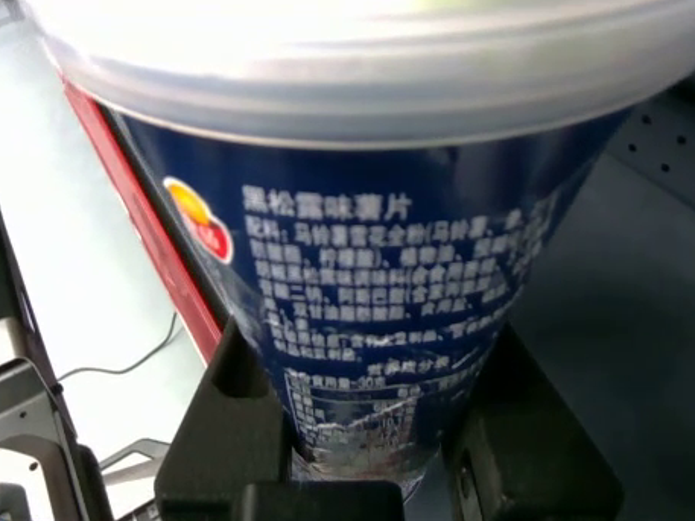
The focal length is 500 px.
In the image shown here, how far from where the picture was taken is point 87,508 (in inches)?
15.27

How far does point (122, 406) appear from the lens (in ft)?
3.553

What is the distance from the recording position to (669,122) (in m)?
0.294

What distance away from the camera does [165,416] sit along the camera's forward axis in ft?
3.462

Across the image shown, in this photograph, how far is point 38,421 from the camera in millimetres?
422

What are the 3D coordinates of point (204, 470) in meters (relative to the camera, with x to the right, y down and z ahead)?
(-0.021, 0.031, 0.072)

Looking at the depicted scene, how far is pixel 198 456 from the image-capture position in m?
0.073

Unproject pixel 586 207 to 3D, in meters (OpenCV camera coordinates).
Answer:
(0.149, -0.033, 0.324)

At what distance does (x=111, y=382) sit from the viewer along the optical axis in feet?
3.646

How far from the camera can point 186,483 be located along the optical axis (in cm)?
7.0

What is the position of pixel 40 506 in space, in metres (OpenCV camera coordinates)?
(-0.237, 0.191, 0.369)

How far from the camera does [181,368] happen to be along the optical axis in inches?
43.01
